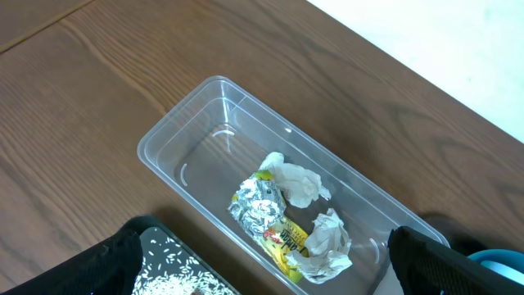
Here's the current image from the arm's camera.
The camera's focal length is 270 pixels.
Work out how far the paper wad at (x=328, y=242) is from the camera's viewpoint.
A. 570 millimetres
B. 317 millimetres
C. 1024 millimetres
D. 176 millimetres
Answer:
B.
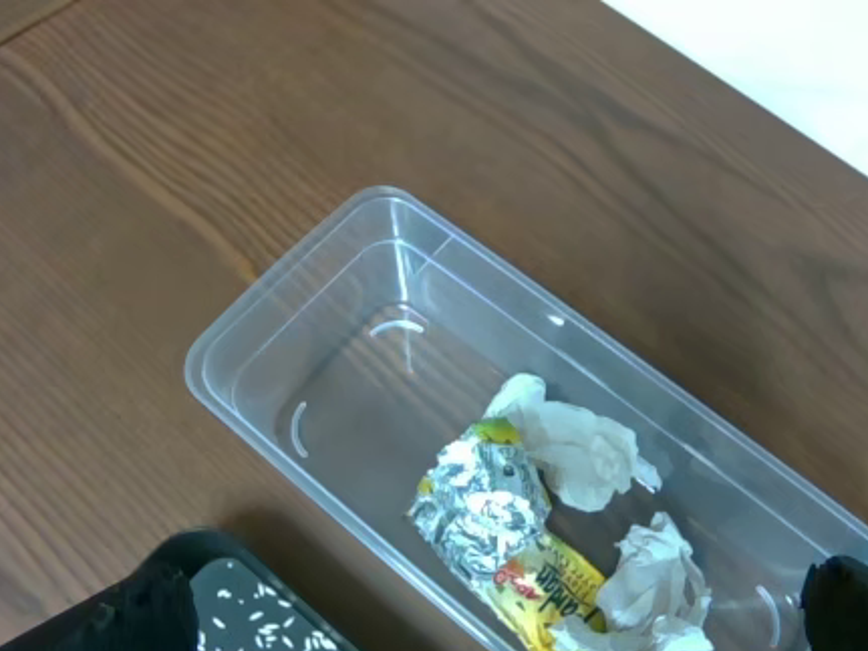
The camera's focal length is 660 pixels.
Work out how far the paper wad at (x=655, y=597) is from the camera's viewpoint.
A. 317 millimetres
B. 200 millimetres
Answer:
A.
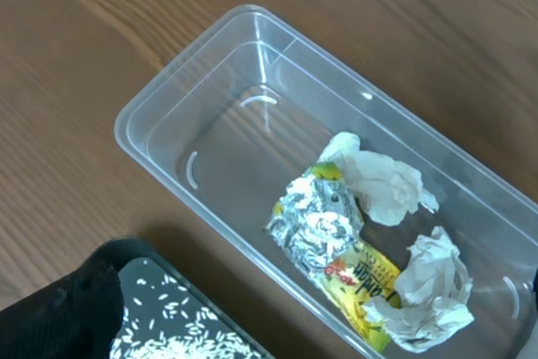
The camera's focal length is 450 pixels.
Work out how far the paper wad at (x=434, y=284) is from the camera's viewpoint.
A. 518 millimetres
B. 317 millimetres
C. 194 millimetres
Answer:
B.
